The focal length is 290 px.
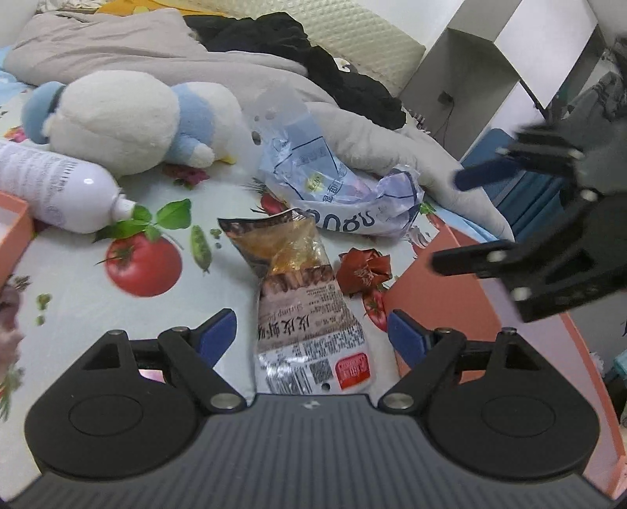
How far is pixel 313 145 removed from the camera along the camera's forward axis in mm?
401

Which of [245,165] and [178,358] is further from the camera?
[245,165]

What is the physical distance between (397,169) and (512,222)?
2180 millimetres

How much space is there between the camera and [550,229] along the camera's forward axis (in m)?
0.101

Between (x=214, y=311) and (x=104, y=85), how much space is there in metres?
0.226

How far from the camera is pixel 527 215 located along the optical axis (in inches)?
74.81

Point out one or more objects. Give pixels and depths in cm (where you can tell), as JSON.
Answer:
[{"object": "grey quilt", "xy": [157, 51], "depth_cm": 37.7}, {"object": "orange box", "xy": [451, 298], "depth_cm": 24.0}, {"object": "white bottle", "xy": [51, 188]}, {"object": "crumpled red packet", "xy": [365, 270], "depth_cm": 29.1}]

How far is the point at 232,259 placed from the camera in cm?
26.9

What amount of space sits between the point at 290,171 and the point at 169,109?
0.607ft

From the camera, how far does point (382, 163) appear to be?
0.581 m

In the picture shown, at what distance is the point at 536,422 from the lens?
0.139ft

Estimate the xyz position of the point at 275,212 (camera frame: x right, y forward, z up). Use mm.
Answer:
(-46, 351, 41)

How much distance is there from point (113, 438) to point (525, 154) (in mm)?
242

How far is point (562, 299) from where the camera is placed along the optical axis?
0.080 m

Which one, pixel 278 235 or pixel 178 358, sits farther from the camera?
pixel 278 235

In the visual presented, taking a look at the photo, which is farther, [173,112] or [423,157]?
[423,157]

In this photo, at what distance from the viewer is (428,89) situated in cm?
176.8

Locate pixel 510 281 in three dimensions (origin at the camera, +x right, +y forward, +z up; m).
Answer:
(0.086, 0.107, -0.016)
